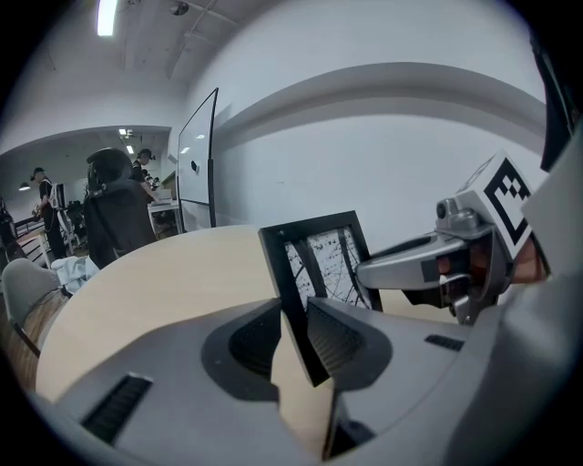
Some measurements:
<question>Estimate how far from the lens the surface at (342, 232) is.</question>
<answer>138 mm.</answer>
<question>How much distance separates the camera from the surface at (277, 137)?</question>
<answer>824 mm.</answer>
<question>Give the depth of the surface at (167, 229) relative to the camera.</question>
<answer>2623 mm.</answer>
<question>Which is further off, the surface at (404, 160) or the surface at (209, 267)?</question>
<answer>The surface at (404, 160).</answer>
<question>What is the distance between the camera and the surface at (301, 283)?</question>
<answer>118 mm.</answer>
